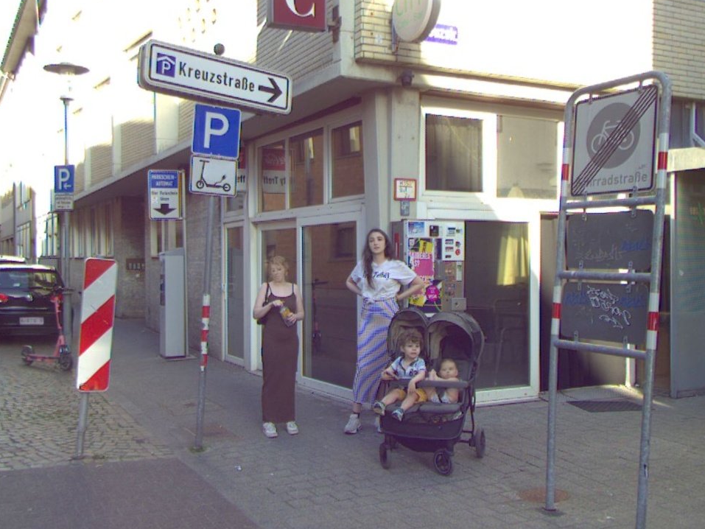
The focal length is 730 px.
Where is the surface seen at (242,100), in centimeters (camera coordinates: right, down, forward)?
(-96, -137, 623)

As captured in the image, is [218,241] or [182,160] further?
[218,241]

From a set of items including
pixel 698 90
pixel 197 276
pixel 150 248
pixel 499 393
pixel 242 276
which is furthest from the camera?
pixel 150 248

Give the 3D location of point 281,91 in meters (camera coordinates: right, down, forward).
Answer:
(-0.64, -1.48, 6.43)

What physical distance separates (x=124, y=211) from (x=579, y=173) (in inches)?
612

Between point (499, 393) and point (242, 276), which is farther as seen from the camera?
point (242, 276)

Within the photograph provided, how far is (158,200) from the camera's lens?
11.3 metres

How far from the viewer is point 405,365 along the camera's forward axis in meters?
5.56

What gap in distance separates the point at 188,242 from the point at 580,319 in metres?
8.68

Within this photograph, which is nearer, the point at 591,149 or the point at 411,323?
the point at 591,149

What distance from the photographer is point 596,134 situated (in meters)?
4.57

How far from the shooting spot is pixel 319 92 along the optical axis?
675 cm

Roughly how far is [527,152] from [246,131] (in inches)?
226

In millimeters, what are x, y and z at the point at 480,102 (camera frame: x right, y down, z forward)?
(1327, -1640, 7794)

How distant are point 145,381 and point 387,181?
4259 millimetres

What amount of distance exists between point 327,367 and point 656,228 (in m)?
4.48

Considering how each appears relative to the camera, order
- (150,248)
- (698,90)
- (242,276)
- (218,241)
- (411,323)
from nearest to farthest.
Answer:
(411,323) → (698,90) → (242,276) → (218,241) → (150,248)

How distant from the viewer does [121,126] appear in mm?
14927

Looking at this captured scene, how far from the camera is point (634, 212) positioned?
888cm

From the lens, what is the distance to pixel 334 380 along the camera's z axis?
26.2 ft

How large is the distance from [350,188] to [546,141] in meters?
3.39

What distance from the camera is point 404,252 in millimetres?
6758

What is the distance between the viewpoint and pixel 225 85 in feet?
20.1
